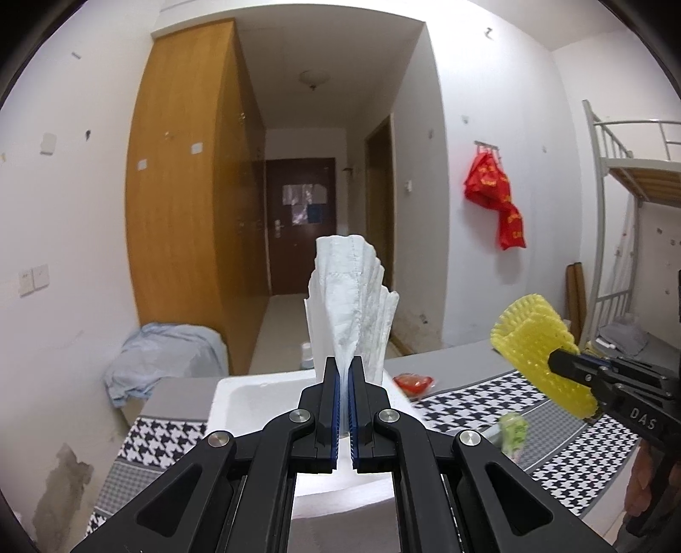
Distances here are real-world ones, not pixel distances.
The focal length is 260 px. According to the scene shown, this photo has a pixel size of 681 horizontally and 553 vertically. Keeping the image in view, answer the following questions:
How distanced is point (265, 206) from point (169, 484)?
12.887 ft

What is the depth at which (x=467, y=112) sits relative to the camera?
3.826 ft

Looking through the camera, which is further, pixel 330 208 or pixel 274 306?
pixel 330 208

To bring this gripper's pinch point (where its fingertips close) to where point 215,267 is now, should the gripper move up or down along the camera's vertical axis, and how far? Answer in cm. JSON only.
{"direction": "up", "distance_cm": 18.8}

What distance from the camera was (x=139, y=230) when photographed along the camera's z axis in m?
1.12

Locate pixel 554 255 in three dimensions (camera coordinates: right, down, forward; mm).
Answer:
(1687, -327, 1561)

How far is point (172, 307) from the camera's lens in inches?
50.24

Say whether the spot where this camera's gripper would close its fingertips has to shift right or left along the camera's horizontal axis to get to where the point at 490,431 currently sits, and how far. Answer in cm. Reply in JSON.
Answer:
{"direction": "right", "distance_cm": 21.6}

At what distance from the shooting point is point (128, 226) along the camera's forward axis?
3.594 feet

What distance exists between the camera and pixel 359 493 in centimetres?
12.9

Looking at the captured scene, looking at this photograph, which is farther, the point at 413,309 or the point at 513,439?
the point at 413,309

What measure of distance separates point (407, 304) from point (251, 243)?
1.56m

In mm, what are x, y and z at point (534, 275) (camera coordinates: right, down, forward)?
(1421, -149, 1556)

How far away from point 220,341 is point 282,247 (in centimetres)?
262.9

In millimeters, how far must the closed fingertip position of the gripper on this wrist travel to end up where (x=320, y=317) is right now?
28

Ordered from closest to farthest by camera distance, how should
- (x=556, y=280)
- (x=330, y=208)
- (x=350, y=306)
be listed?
(x=350, y=306), (x=556, y=280), (x=330, y=208)

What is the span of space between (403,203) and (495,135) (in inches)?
35.52

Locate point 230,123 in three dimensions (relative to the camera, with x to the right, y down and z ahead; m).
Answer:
(-0.750, -1.155, 1.358)

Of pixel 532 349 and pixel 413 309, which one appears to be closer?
pixel 532 349

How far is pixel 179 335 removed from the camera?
1.20 metres

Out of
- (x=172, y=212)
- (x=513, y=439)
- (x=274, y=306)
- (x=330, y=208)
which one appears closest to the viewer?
(x=513, y=439)

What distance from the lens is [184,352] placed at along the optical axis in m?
1.07

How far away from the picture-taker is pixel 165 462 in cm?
27.5

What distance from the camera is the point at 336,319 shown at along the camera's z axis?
13.1 centimetres

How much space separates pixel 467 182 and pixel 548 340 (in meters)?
1.36

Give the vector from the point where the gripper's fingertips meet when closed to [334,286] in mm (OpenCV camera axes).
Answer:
(-4, -40, 13)

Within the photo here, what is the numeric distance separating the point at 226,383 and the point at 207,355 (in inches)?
43.18
